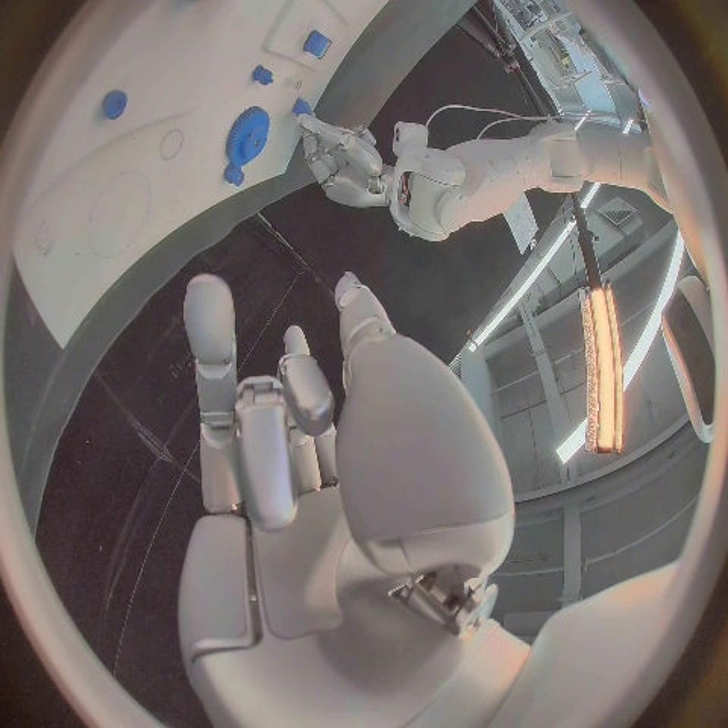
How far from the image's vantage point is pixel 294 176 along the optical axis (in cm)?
36.4

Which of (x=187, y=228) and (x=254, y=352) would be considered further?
(x=254, y=352)

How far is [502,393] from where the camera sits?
247.8 cm

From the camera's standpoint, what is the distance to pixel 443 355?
1171 mm

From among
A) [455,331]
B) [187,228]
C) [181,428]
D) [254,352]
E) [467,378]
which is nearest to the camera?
[187,228]

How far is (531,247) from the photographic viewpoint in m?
0.900

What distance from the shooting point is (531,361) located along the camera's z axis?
2221 millimetres

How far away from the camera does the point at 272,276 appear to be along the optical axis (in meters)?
0.792

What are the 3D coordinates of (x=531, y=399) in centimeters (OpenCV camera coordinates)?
(237.3, 40.2, 216.5)

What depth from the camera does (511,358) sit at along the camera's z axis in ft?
7.969

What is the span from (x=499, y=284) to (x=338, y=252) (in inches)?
36.87

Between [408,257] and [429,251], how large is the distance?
116mm

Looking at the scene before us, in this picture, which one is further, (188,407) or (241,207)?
(188,407)

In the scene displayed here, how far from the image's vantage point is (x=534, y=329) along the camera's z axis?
6.423 feet

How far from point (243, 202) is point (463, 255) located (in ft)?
3.439

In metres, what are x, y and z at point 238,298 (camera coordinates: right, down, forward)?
(-0.451, -0.198, 0.690)

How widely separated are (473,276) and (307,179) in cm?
95.8

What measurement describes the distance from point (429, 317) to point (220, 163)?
1.092 meters

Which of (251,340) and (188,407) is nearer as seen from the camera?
(188,407)

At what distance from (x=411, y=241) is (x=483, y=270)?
1.456 ft

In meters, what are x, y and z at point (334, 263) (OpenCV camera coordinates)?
(-0.112, -0.394, 0.961)

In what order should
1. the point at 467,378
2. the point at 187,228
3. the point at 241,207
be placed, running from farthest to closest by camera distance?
the point at 467,378, the point at 241,207, the point at 187,228

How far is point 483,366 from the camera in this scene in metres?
2.437
